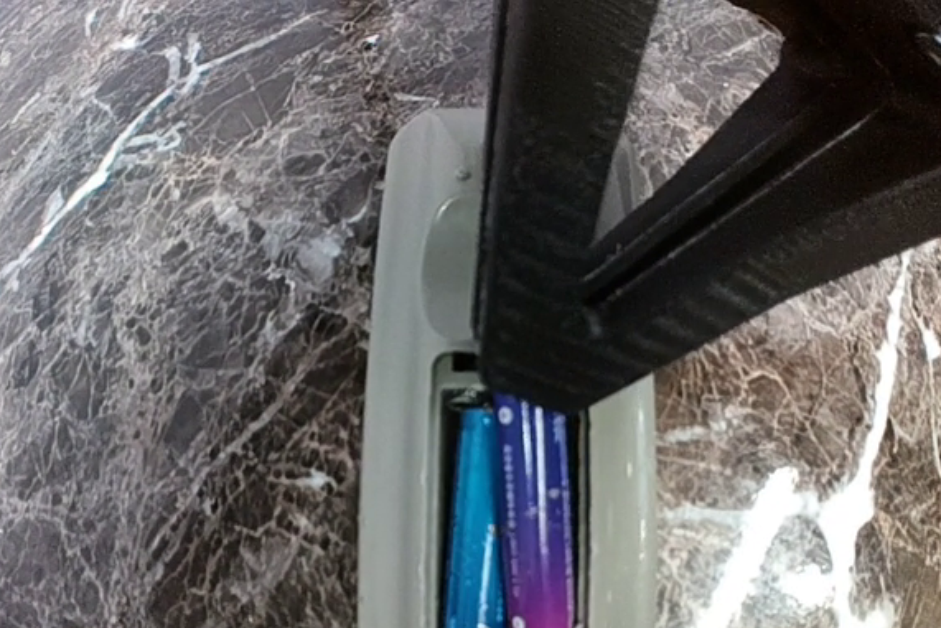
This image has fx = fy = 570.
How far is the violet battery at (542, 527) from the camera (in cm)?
8.4
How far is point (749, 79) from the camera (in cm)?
14.3
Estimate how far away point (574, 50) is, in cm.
3.7
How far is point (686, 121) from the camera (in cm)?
13.6
